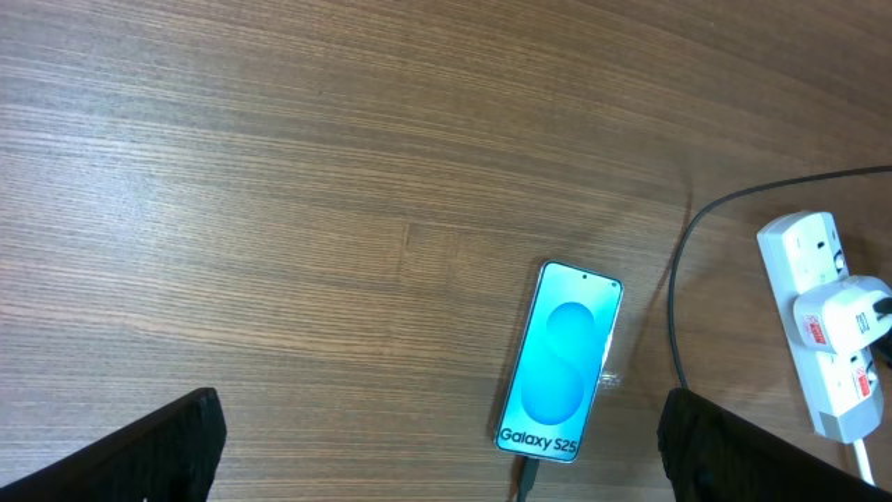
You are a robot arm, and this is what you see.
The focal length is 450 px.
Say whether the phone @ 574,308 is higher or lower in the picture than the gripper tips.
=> Higher
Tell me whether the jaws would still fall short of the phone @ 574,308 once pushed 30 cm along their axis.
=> No
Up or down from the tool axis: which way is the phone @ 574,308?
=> Down
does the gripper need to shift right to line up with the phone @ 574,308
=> Yes
